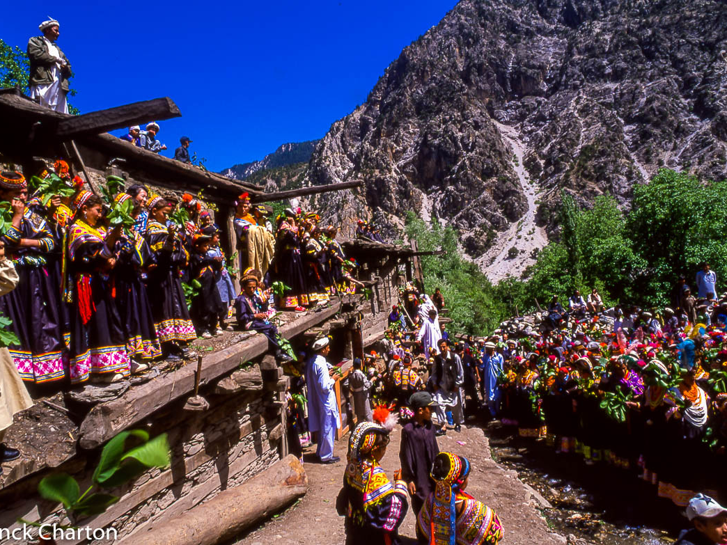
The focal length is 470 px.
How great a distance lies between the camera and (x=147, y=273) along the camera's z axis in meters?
5.21

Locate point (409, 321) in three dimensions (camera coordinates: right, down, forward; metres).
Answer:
(1.72, 1.84, 17.63)

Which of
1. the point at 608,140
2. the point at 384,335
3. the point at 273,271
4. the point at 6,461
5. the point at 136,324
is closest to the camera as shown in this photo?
the point at 6,461

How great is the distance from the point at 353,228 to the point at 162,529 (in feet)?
54.1

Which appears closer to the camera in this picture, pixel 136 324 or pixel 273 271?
pixel 136 324

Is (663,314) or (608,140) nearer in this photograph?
(663,314)

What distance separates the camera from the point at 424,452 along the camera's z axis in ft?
15.8

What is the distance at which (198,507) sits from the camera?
16.4 ft

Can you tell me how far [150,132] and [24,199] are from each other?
6733mm

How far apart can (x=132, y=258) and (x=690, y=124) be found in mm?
87223

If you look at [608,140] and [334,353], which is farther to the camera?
[608,140]

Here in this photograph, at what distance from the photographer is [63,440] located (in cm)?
365

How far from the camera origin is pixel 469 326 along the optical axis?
97.9ft

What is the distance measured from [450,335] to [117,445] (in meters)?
24.8

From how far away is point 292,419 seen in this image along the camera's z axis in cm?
841

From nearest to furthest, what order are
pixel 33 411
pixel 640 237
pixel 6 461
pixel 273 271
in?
pixel 6 461, pixel 33 411, pixel 273 271, pixel 640 237

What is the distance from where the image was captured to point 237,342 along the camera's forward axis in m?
6.23

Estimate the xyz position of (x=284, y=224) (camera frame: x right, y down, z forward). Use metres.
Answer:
(-1.56, -0.95, 9.27)

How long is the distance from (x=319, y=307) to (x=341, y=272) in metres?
1.95

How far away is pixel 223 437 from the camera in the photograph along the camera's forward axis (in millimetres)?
5953

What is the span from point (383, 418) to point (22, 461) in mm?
2827

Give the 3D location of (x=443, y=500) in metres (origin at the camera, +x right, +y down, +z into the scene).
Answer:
(0.62, 1.76, 3.62)

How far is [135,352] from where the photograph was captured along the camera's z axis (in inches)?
188
